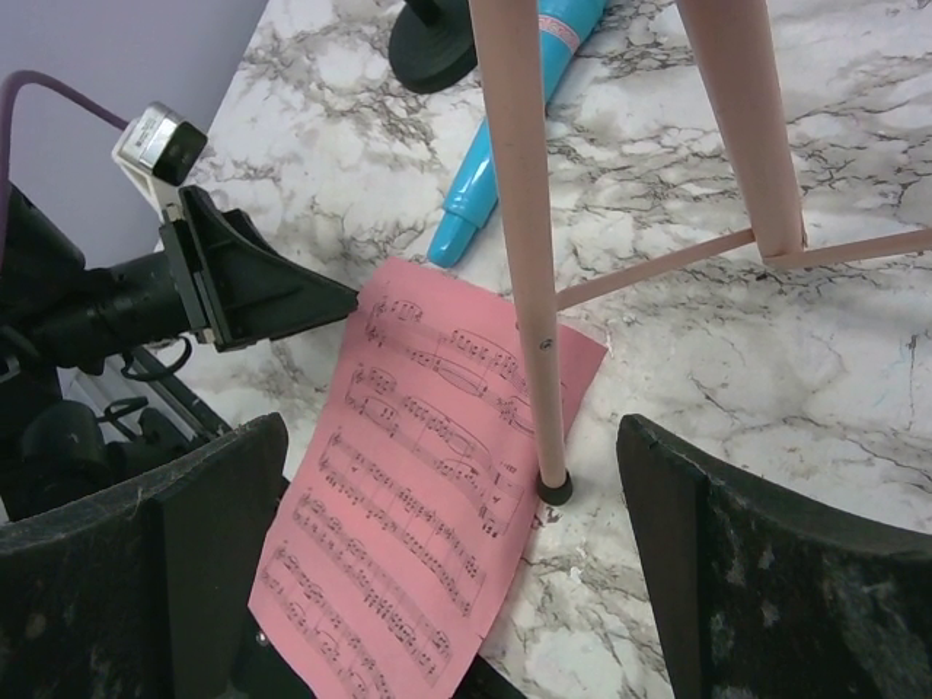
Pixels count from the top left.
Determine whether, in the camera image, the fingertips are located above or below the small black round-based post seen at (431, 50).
below
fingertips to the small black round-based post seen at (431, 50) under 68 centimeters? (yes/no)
yes
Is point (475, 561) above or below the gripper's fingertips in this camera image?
below
